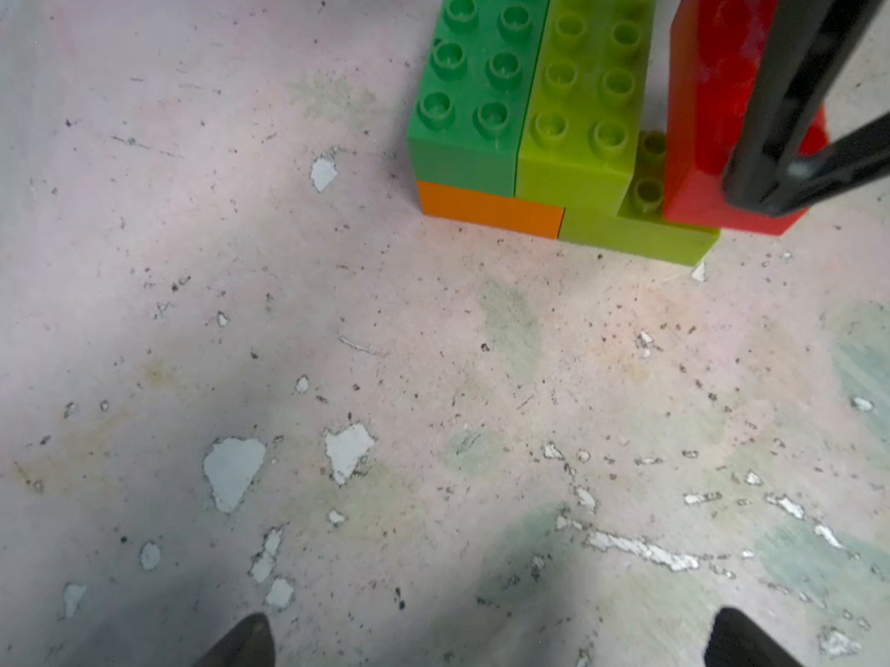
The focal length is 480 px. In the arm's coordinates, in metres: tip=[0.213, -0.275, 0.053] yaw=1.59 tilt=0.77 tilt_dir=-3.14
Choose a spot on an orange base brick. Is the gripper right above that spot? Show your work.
Orange base brick: at (447, 202)
Where the gripper would land: (489, 583)
Gap right in the picture: about -0.014 m
Gap up in the picture: about 0.107 m
Picture right, in the arm's axes = (cos(yaw), sin(yaw)) = (cos(1.59), sin(1.59)) = (-0.019, 1.000)
Picture up, in the arm's axes = (-sin(yaw), cos(yaw)) = (-1.000, -0.019)
Move = gap right * picture right + gap up * picture up = -0.014 * (-0.019, 1.000) + 0.107 * (-1.000, -0.019) = (-0.107, -0.016) m
New position = tip + move = (0.213, -0.275) + (-0.107, -0.016) = (0.106, -0.291) m
Length of the move = sqrt((-0.107)^2 + (-0.016)^2) = 0.108 m
Lined up (within 0.02 m)? 0.108 >= 0.02, so no
